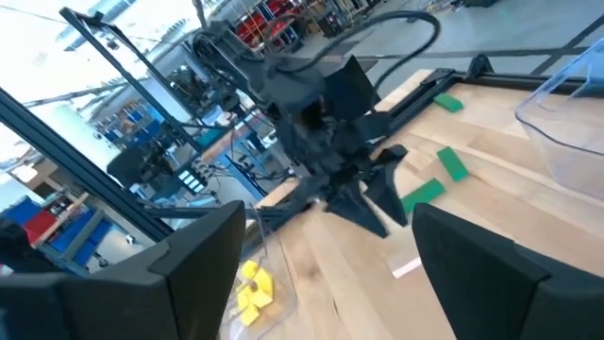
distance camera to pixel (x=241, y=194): 308 centimetres.
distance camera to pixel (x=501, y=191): 41 centimetres.
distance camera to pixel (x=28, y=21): 348 centimetres.
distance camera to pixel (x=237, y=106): 195 centimetres.
